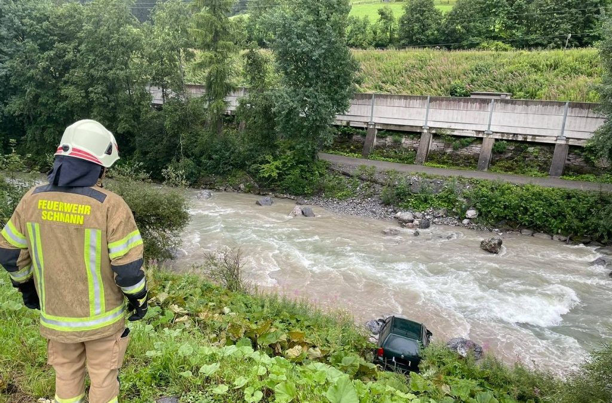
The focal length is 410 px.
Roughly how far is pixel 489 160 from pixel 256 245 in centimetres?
1378

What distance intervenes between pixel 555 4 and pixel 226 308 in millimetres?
36434

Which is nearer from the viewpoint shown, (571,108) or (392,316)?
(392,316)

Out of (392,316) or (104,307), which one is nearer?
(104,307)

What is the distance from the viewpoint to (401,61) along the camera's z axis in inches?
1266

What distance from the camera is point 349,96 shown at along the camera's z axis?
21.3 meters

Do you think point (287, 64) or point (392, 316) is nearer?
point (392, 316)

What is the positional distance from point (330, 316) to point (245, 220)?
10.3m

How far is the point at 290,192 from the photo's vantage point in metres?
22.7

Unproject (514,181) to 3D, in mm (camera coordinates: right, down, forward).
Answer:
(9895, -963, 19438)

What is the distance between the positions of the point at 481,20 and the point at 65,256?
39.8m

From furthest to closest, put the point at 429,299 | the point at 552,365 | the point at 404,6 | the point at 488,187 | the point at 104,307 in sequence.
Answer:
1. the point at 404,6
2. the point at 488,187
3. the point at 429,299
4. the point at 552,365
5. the point at 104,307

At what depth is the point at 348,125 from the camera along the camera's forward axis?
2630 centimetres

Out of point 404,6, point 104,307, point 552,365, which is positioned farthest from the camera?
point 404,6

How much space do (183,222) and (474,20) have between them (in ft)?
109

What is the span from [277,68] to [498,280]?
14.1 m

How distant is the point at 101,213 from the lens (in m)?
2.79

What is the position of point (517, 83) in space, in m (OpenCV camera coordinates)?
(13.85, -7.74, 26.83)

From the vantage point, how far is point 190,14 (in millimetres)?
28594

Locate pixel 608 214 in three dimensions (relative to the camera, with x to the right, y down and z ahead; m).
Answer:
(11.90, 0.52, 16.16)

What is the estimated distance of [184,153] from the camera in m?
25.1

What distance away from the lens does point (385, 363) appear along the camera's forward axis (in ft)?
26.4

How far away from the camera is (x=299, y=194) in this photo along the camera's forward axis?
886 inches
